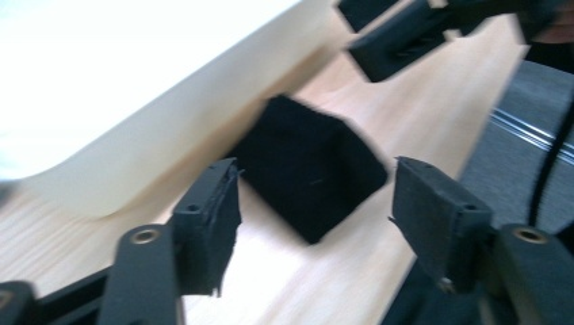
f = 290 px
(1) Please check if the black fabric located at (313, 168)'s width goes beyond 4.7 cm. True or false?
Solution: True
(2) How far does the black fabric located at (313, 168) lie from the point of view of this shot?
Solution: The distance between the lens and the black fabric located at (313, 168) is 20.8 cm.
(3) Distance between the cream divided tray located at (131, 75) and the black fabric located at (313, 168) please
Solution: Straight-line distance, the cream divided tray located at (131, 75) to the black fabric located at (313, 168): 19.9 cm.
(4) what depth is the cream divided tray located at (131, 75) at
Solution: The cream divided tray located at (131, 75) is at a depth of 27.6 cm.
